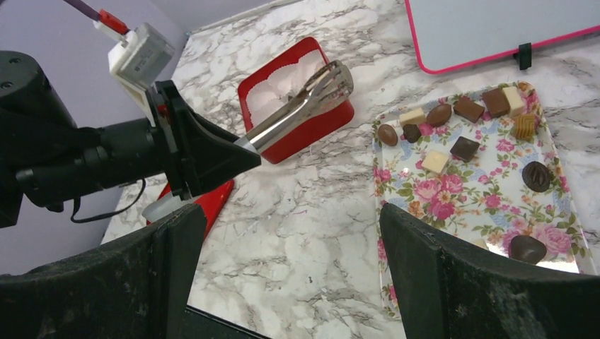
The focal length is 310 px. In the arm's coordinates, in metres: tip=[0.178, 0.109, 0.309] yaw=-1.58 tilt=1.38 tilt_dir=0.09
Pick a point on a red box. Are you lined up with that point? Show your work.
Red box: at (325, 123)
Going straight down, the gripper lands at: (413, 283)
Error right in the picture ≈ -0.091 m
Error up in the picture ≈ 0.255 m
Picture right, in the arm's axes = (cos(yaw), sin(yaw)) = (cos(-1.58), sin(-1.58)) = (-0.009, -1.000)
Picture up, in the arm's axes = (-sin(yaw), cos(yaw)) = (1.000, -0.009)
Move = error right * picture right + error up * picture up = -0.091 * (-0.009, -1.000) + 0.255 * (1.000, -0.009) = (0.256, 0.089) m
Target = tip + move = (0.178, 0.109) + (0.256, 0.089) = (0.434, 0.198) m
Distance to move = sqrt(0.256^2 + 0.089^2) = 0.271 m
Lined up (within 0.02 m)? 0.271 >= 0.02, so no
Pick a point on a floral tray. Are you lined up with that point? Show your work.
Floral tray: at (475, 201)
Going straight down, the gripper lands at: (413, 283)
Error right in the picture ≈ 0.092 m
Error up in the picture ≈ 0.089 m
Picture right, in the arm's axes = (cos(yaw), sin(yaw)) = (cos(-1.58), sin(-1.58)) = (-0.009, -1.000)
Picture up, in the arm's axes = (-sin(yaw), cos(yaw)) = (1.000, -0.009)
Move = error right * picture right + error up * picture up = 0.092 * (-0.009, -1.000) + 0.089 * (1.000, -0.009) = (0.088, -0.093) m
Target = tip + move = (0.178, 0.109) + (0.088, -0.093) = (0.266, 0.016) m
Distance to move = sqrt(0.088^2 + (-0.093)^2) = 0.128 m
Lined up (within 0.02 m)? 0.128 >= 0.02, so no
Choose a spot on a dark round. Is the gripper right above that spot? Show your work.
Dark round: at (536, 173)
Going straight down, the gripper lands at: (413, 283)
Error right in the picture ≈ 0.160 m
Error up in the picture ≈ 0.106 m
Picture right, in the arm's axes = (cos(yaw), sin(yaw)) = (cos(-1.58), sin(-1.58)) = (-0.009, -1.000)
Picture up, in the arm's axes = (-sin(yaw), cos(yaw)) = (1.000, -0.009)
Move = error right * picture right + error up * picture up = 0.160 * (-0.009, -1.000) + 0.106 * (1.000, -0.009) = (0.105, -0.161) m
Target = tip + move = (0.178, 0.109) + (0.105, -0.161) = (0.283, -0.052) m
Distance to move = sqrt(0.105^2 + (-0.161)^2) = 0.192 m
Lined up (within 0.02 m)? 0.192 >= 0.02, so no
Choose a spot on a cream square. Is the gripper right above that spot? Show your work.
Cream square: at (436, 159)
Going straight down, the gripper lands at: (413, 283)
Error right in the picture ≈ 0.059 m
Error up in the picture ≈ 0.156 m
Picture right, in the arm's axes = (cos(yaw), sin(yaw)) = (cos(-1.58), sin(-1.58)) = (-0.009, -1.000)
Picture up, in the arm's axes = (-sin(yaw), cos(yaw)) = (1.000, -0.009)
Move = error right * picture right + error up * picture up = 0.059 * (-0.009, -1.000) + 0.156 * (1.000, -0.009) = (0.155, -0.060) m
Target = tip + move = (0.178, 0.109) + (0.155, -0.060) = (0.333, 0.049) m
Distance to move = sqrt(0.155^2 + (-0.060)^2) = 0.166 m
Lined up (within 0.02 m)? 0.166 >= 0.02, so no
